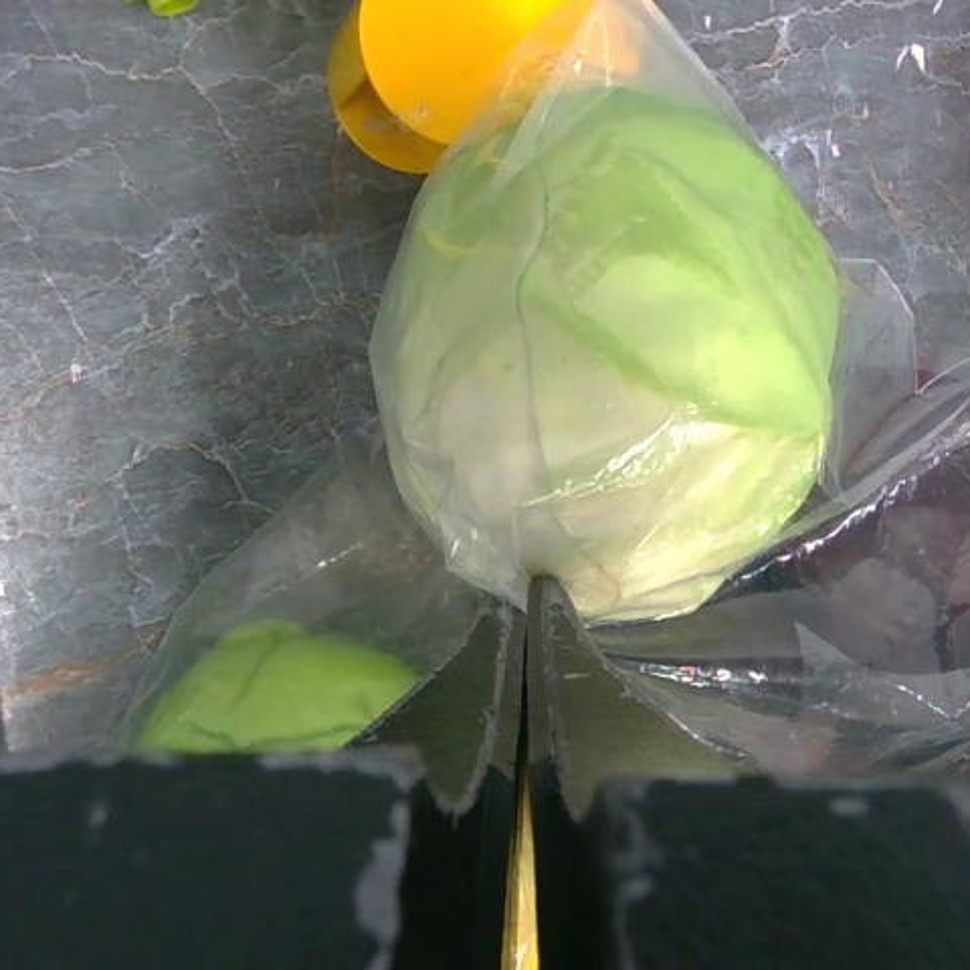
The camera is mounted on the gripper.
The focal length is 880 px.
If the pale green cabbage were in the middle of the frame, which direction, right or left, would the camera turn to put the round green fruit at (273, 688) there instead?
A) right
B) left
B

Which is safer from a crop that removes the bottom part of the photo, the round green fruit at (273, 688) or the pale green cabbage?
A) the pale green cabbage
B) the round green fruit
A

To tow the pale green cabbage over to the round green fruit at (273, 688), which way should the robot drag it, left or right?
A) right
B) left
B

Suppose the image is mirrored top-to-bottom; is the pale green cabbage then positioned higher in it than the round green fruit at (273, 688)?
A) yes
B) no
B

